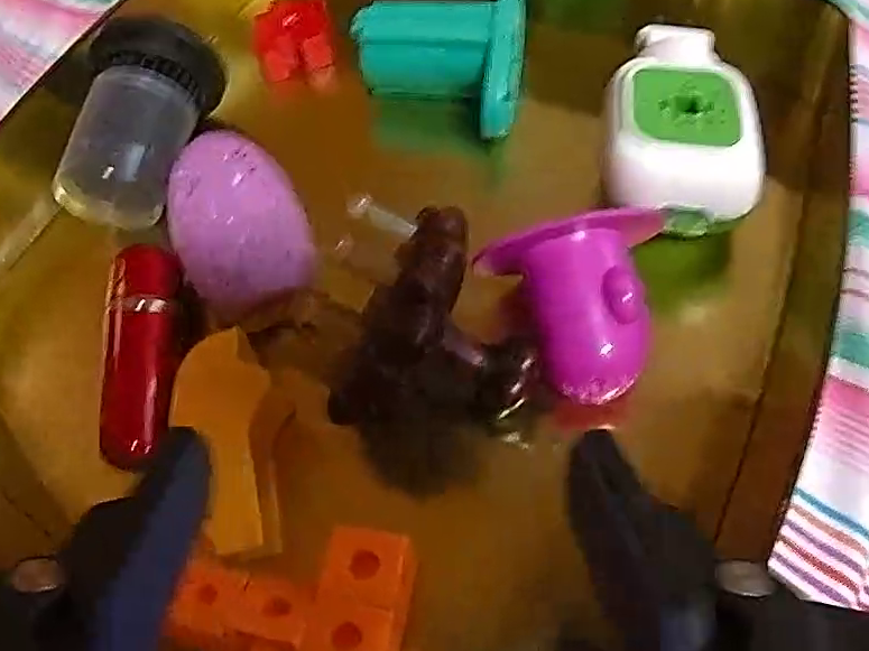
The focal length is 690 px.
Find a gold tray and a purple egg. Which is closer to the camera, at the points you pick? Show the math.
Gold tray: pixel (729, 437), depth ≈ 17.6 cm
Purple egg: pixel (241, 219), depth ≈ 21.1 cm
Comparison: 17.6 < 21.1
Closer: gold tray
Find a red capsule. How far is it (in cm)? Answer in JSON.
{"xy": [142, 353], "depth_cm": 20.3}
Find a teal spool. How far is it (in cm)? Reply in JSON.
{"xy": [449, 56], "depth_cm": 23.8}
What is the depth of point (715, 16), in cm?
22.9
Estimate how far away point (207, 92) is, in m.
0.250
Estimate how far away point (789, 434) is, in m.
0.133
